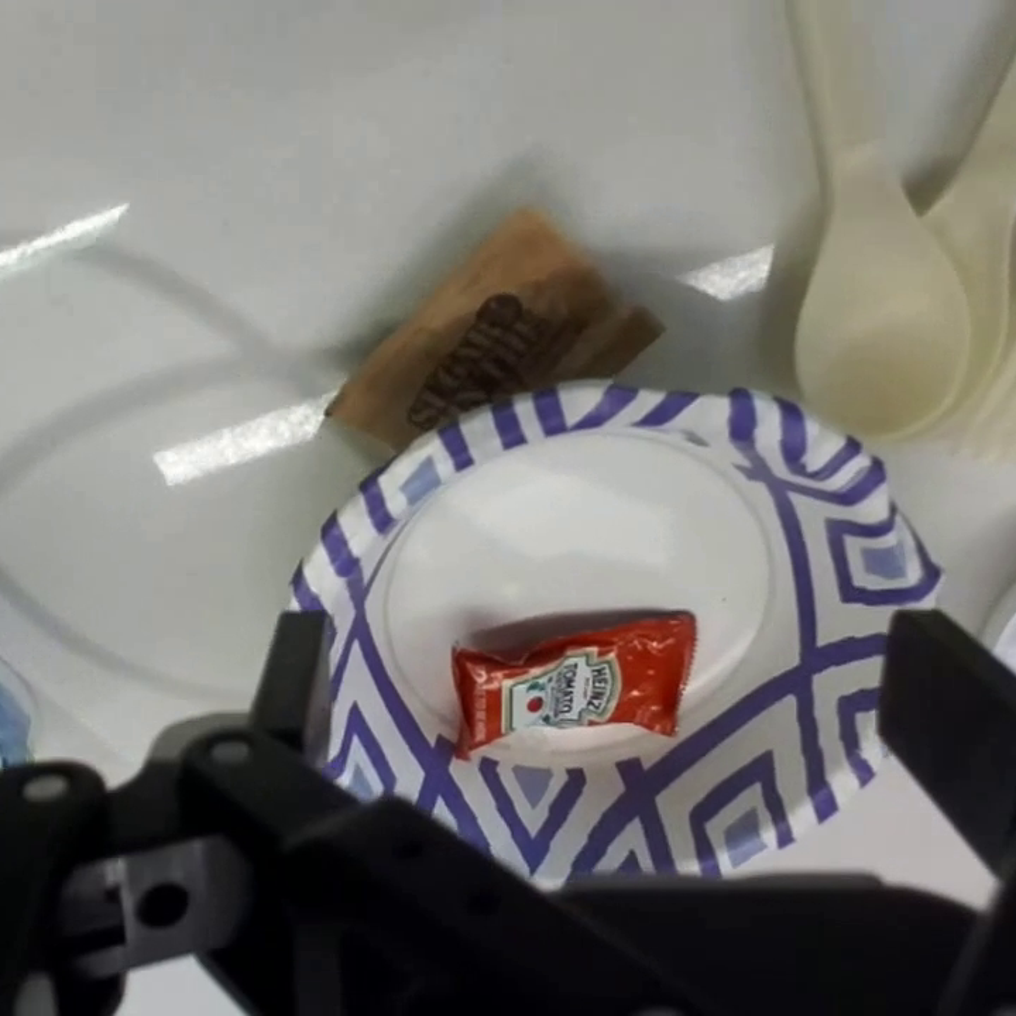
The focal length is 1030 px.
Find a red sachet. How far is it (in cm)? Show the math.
Position in the image: (590, 679)
Endpoints: (458, 697), (687, 672)
Span in the image = √((687 - 458)² + (697 - 672)²) = 230 px
Physical span ≈ 6.6 cm
Distance = focal length · physical span / span in the image = 1030 · 6.6 / 230 = 29.6 cm
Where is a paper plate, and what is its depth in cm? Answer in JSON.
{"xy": [603, 498], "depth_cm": 26.0}
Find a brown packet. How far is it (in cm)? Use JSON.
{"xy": [521, 326], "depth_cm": 22.3}
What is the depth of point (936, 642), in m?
0.144
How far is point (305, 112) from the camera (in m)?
0.209
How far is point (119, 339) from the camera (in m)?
0.233
